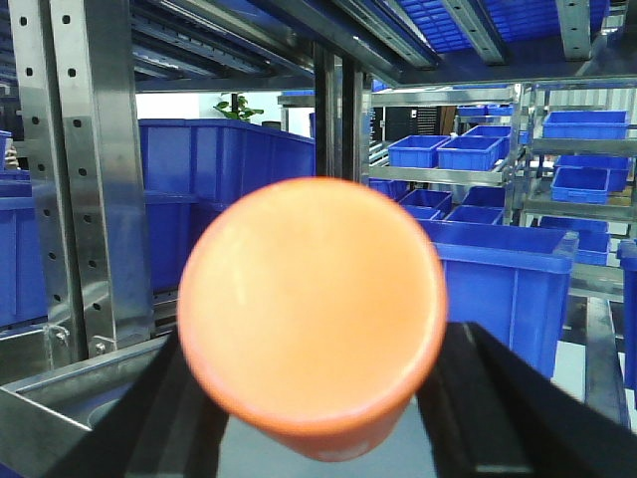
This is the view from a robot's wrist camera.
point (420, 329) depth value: 7.7 centimeters
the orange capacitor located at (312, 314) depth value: 7.9 centimeters
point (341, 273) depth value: 8.2 centimeters
